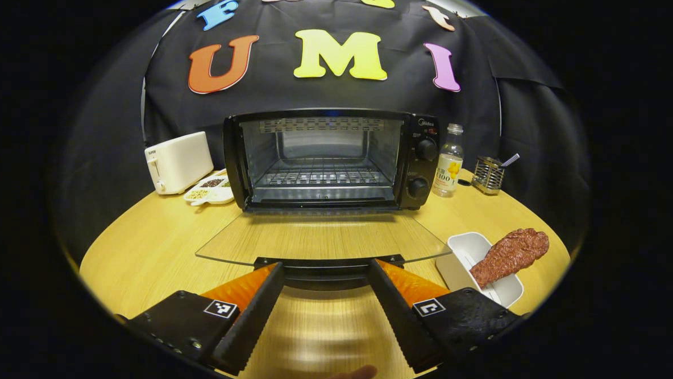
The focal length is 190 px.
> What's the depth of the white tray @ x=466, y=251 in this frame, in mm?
202 mm
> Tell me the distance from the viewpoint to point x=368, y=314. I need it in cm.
14.7 cm
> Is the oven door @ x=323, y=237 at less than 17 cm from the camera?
no
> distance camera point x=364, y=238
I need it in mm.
263 mm
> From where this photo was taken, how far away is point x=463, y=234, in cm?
19.3 cm
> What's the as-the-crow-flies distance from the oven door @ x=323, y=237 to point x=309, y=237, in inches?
0.8 in
